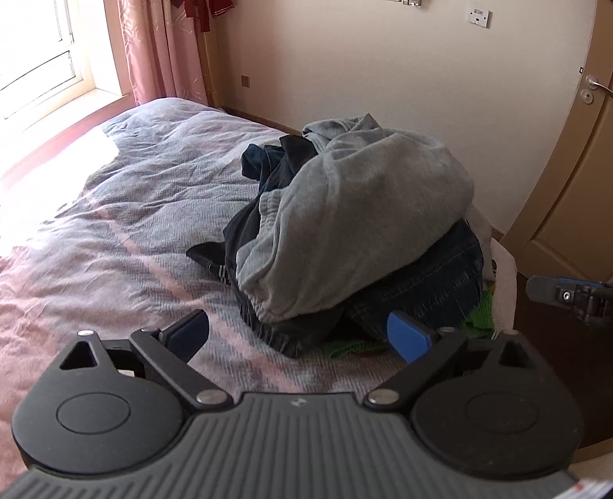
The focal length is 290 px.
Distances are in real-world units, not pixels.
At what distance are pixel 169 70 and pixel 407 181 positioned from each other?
1.716m

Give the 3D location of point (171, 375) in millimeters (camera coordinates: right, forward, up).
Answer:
(-37, 69, -35)

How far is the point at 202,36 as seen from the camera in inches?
54.02

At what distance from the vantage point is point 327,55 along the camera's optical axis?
129.5 cm

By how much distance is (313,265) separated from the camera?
0.285m

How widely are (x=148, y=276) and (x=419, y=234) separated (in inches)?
18.36

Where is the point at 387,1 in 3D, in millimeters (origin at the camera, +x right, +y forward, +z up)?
(371, 926, 1096)

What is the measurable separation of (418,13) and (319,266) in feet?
4.187

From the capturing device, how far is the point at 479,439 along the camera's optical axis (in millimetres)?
43

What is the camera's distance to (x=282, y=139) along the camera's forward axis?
0.456m

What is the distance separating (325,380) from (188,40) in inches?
72.81

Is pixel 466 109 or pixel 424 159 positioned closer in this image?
pixel 424 159

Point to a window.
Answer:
[32,50]

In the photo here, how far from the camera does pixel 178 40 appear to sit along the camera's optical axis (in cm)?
128.6

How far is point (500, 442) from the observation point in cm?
4.1

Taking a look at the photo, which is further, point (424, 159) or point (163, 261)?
point (163, 261)

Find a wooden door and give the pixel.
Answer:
(573, 188)

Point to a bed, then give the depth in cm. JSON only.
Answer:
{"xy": [110, 236], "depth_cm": 56.3}

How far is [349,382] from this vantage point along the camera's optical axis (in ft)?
1.292

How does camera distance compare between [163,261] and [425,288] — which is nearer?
[425,288]
